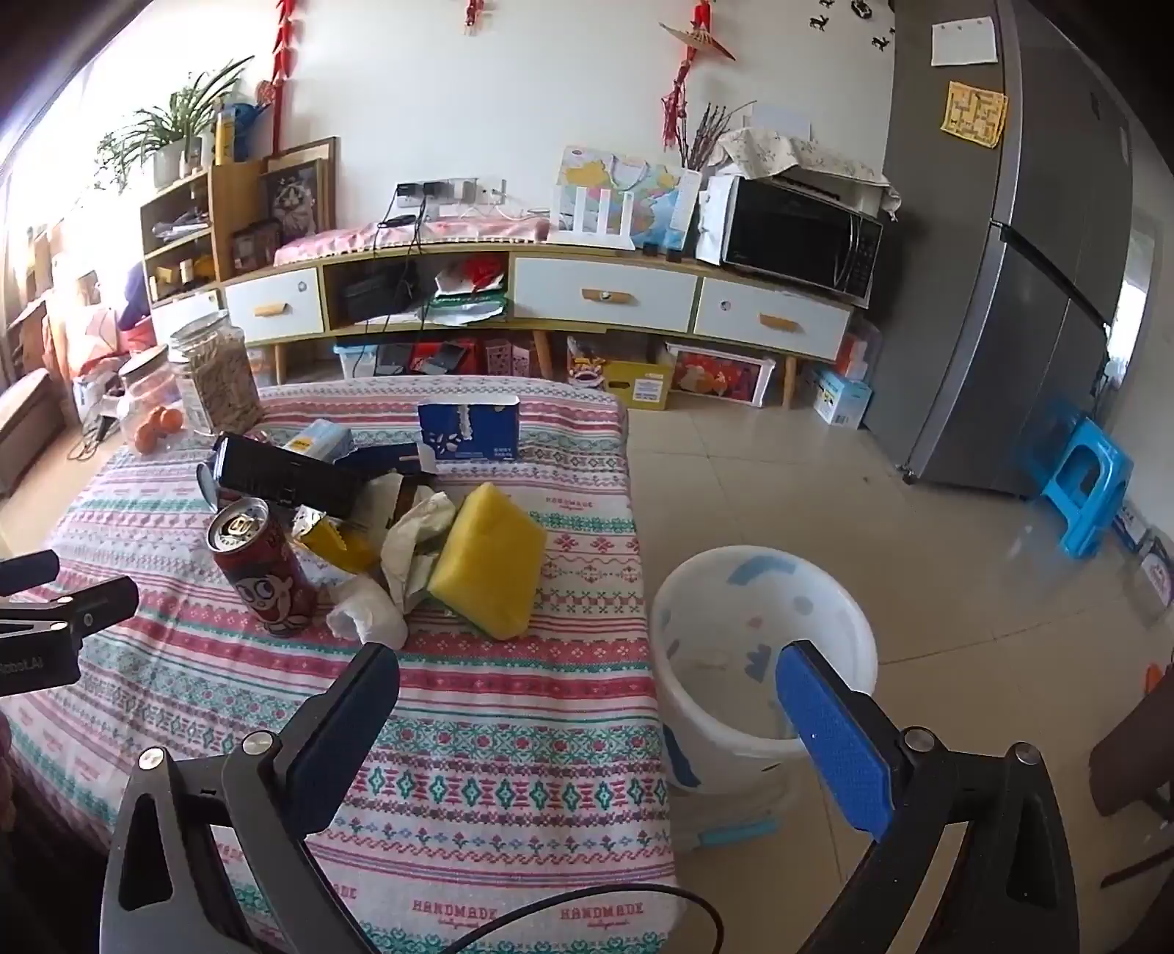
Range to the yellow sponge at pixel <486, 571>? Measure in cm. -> Roughly 25.5 cm.
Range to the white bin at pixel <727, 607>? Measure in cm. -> Roughly 41.2 cm.
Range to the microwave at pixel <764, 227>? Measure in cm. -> Roughly 89.8 cm.
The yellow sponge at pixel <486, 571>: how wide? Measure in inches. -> I'd estimate 2.5 in.
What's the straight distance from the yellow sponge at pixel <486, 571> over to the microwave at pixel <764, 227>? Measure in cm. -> About 110.7 cm apart.
